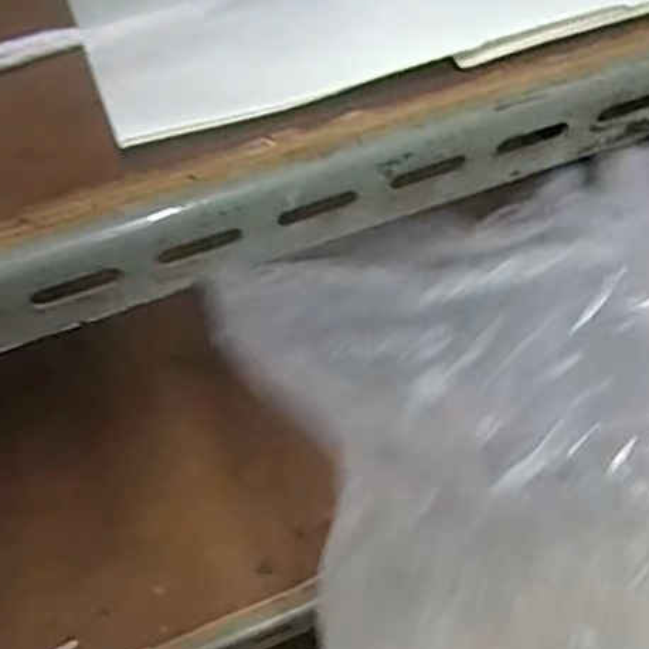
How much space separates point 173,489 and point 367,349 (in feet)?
1.302

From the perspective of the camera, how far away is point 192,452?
68.1 cm

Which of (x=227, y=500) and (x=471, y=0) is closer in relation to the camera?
(x=471, y=0)

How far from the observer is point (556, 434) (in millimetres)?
329

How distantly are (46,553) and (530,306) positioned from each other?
1.580ft

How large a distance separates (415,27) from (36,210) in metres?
0.166

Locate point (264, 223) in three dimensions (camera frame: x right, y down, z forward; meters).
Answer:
(-0.024, -0.040, 0.333)

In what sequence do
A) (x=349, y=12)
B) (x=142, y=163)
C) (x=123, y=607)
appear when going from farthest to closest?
(x=123, y=607) → (x=349, y=12) → (x=142, y=163)

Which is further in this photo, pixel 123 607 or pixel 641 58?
pixel 123 607

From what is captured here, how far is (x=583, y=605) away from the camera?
370 mm

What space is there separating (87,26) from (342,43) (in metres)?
0.113

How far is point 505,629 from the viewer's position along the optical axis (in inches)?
14.71

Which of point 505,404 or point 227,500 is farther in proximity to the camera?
point 227,500

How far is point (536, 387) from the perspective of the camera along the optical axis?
1.066 ft

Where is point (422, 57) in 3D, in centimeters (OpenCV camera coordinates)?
(3.9, -10.6, 33.6)

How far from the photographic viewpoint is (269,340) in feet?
1.095

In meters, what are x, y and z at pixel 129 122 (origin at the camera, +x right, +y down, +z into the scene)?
(-0.073, -0.075, 0.317)

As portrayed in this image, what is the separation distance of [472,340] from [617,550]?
0.124 m

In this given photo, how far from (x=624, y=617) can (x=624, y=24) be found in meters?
0.258

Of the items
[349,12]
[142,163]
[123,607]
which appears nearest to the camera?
[142,163]

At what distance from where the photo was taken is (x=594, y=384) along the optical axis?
1.080ft

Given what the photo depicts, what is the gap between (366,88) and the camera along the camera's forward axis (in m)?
0.333

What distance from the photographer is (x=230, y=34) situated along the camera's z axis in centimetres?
35.5
